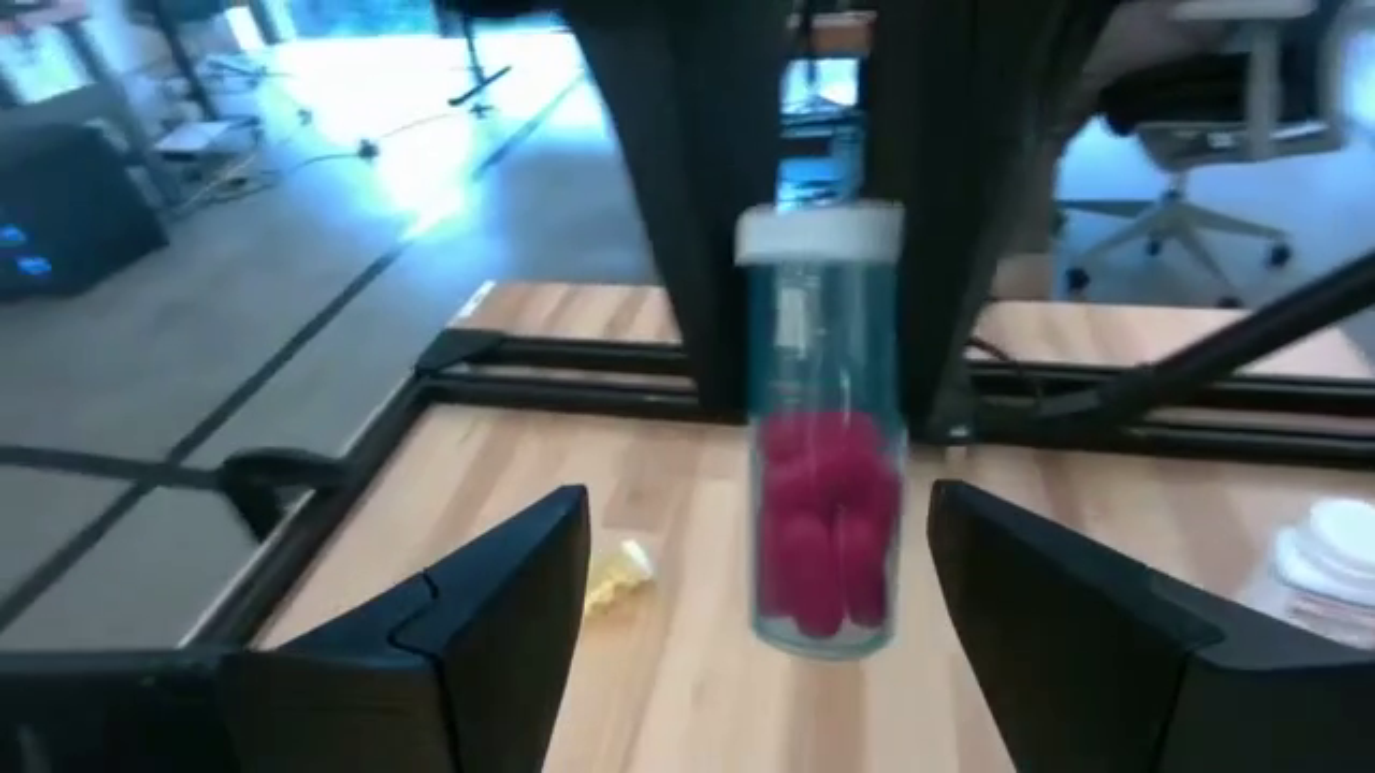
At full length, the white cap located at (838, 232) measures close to 2.1cm.
